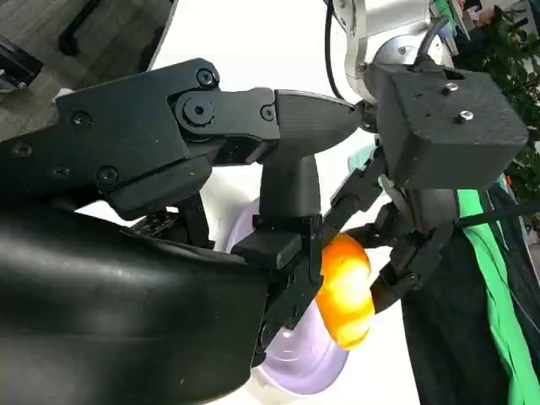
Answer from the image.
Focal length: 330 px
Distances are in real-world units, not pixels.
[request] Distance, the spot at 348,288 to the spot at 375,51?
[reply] 15.3 centimeters.
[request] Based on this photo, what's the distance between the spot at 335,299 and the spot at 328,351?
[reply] 14.3 centimeters.
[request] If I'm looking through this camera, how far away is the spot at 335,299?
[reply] 22.7 centimeters.
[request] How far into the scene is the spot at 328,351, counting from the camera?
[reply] 33.9 centimeters.
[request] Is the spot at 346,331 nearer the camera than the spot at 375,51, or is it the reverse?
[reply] The spot at 375,51.
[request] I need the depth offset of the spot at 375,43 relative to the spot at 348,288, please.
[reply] -3.3 centimeters.
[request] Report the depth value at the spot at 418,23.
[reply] 18.9 centimeters.
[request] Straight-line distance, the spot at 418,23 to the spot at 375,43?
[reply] 2.6 centimeters.
